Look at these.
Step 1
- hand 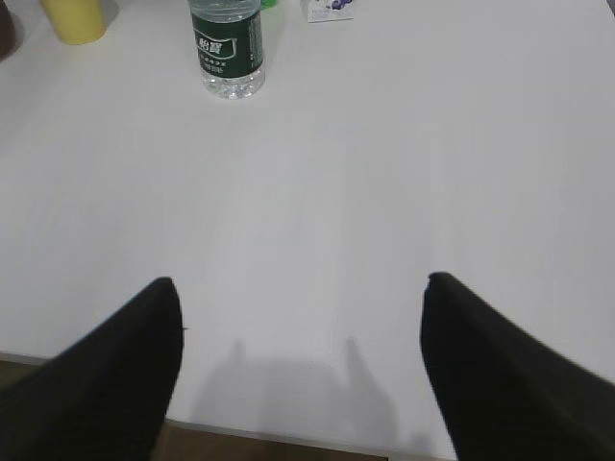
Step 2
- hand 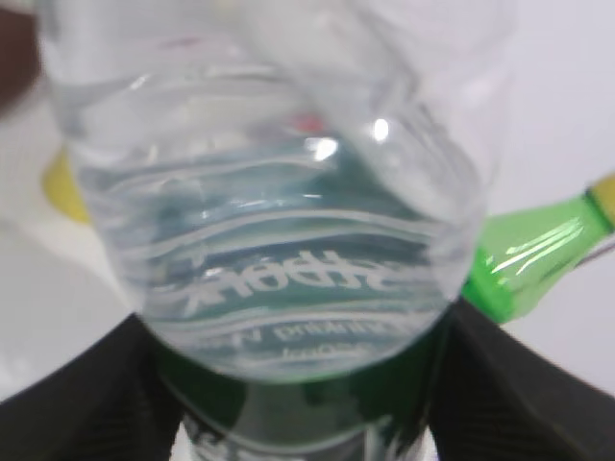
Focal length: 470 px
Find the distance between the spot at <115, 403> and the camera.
72 millimetres

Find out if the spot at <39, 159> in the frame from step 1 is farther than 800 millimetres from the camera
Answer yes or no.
no

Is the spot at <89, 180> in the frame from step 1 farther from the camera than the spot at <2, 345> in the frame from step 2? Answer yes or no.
yes

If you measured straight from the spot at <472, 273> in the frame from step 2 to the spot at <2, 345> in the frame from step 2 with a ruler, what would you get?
234 millimetres

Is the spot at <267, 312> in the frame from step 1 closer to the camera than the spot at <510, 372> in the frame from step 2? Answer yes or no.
no

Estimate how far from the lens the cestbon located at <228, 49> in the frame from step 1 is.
380 millimetres

